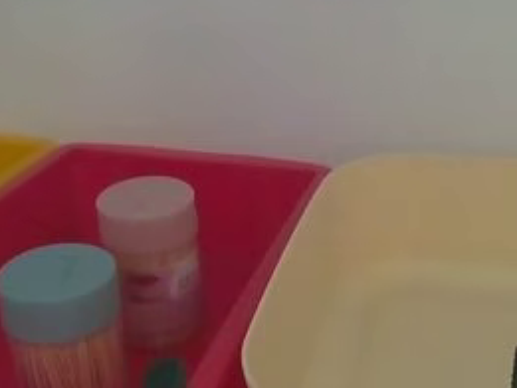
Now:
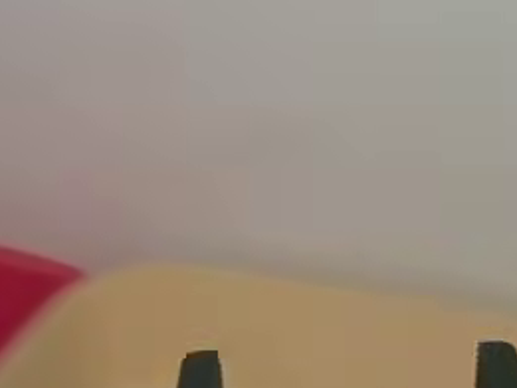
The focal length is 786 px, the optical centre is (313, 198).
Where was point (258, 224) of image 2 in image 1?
[455, 128]
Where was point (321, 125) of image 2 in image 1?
[510, 30]
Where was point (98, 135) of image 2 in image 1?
[311, 64]
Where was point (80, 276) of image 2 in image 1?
[326, 170]
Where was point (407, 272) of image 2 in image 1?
out of view
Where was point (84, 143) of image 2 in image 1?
[298, 73]
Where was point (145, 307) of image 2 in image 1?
[381, 193]
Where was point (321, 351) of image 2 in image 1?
out of view
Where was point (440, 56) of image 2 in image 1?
out of view
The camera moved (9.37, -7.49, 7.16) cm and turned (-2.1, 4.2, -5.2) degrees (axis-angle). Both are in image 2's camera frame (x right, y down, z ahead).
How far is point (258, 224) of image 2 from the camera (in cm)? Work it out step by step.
Match in image 1: (455, 128)
Lens distortion: small
With the camera's turn undone = (455, 128) rotated by (2.1, -4.2, 5.2) degrees = (404, 110)
Parallax in x = 404 - 258 = 146 px
Pixels from centre = 404 - 313 = 91 px
Depth = (focal length × move right - pixels from centre × move ahead) / parallax = (786 × 9.37 - 91 × 7.16) / 146 = (7364.82 - 651.56) / 146 = 6713.26 / 146 = 46.0 cm
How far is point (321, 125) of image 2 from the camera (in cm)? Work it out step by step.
Match in image 1: (510, 30)
Lens distortion: small
With the camera's turn undone = (510, 30) rotated by (2.1, -4.2, 5.2) degrees = (467, 19)
Parallax in x = 467 - 321 = 146 px
Pixels from centre = 467 - 313 = 154 px
Depth = (focal length × move right - pixels from centre × move ahead) / parallax = (786 × 9.37 - 154 × 7.16) / 146 = (7364.82 - 1102.64) / 146 = 6262.18 / 146 = 42.9 cm
